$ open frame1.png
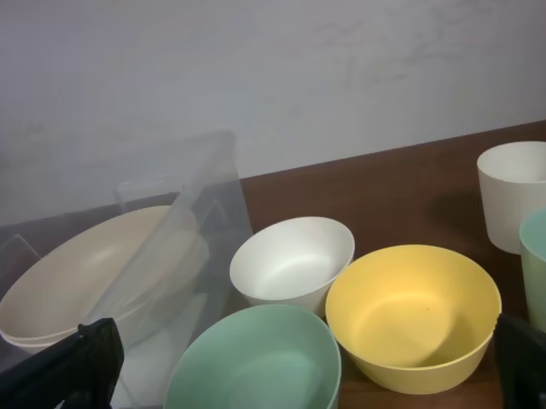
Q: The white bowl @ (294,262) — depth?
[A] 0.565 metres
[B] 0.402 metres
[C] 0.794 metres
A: B
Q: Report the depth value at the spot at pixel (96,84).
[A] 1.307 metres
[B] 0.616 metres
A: B
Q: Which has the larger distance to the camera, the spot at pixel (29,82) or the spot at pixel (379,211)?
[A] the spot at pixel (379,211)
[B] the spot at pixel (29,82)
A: B
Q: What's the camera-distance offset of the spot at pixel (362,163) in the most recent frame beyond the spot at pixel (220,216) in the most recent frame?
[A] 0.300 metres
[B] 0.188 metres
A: B
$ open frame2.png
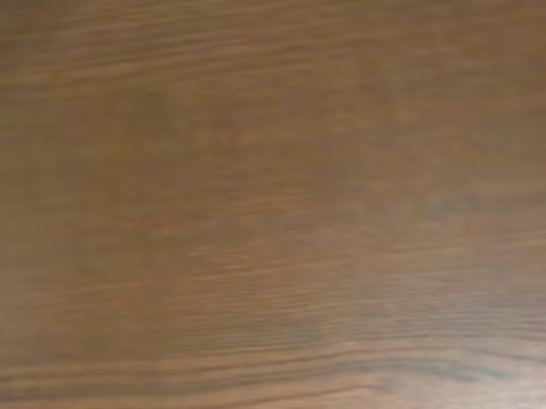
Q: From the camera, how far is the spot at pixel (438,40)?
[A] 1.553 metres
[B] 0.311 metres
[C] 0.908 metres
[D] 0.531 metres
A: B
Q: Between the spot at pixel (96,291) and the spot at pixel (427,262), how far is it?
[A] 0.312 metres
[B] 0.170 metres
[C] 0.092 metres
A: B
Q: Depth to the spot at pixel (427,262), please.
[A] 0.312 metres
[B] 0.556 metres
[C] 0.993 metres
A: A
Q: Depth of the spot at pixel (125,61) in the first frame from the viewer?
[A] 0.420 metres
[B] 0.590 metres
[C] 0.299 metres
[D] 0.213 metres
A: B
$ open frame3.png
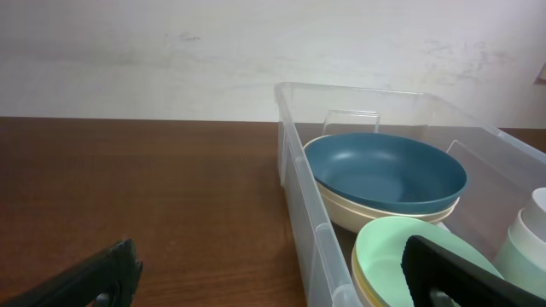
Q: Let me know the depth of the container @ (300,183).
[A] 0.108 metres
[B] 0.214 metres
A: B
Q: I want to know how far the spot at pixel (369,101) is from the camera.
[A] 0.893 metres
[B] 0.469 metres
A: B
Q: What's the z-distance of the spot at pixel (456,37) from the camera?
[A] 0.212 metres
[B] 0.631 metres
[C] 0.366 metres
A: B
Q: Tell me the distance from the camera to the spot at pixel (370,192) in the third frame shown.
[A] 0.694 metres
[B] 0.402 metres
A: B
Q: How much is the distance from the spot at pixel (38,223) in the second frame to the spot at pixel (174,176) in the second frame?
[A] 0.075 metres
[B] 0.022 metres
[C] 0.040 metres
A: A
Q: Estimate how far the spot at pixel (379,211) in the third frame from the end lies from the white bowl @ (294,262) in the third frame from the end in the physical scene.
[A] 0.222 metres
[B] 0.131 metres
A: B
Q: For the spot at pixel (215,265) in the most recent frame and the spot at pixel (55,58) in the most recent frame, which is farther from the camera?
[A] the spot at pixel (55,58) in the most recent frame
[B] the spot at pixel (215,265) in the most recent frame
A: A
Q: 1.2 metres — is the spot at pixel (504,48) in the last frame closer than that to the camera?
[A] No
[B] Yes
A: B
